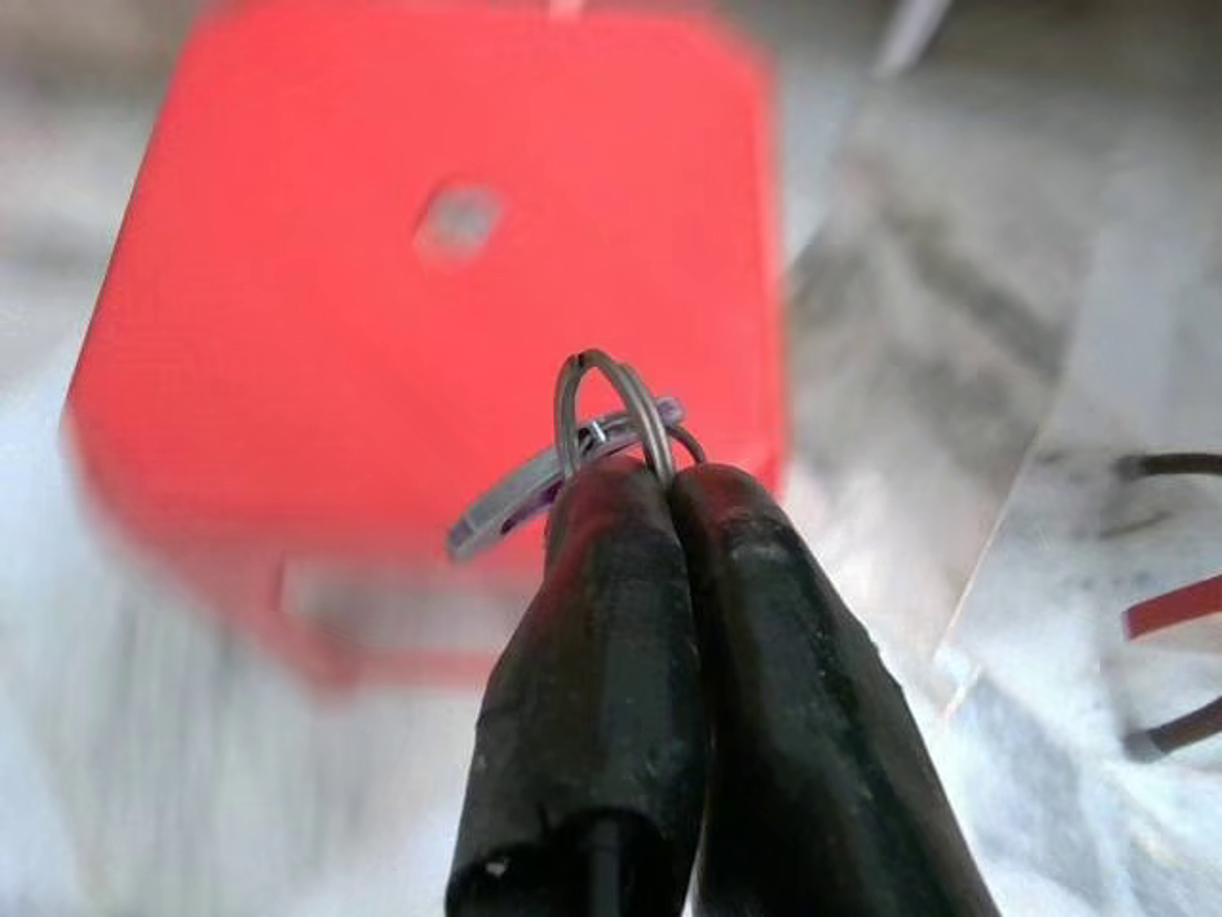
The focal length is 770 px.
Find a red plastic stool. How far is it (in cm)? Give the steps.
Pixel: (401, 205)
Opposite edges: (86, 341), (778, 341)
Span in pixels = 778 - 86 = 692 px
Actual span ~ 26.0 cm
Depth = focal length * actual span / span in pixels = 770 * 26.0 / 692 = 28.9 cm
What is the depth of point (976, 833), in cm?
65.1
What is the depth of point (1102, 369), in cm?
84.0
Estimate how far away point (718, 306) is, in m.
0.30
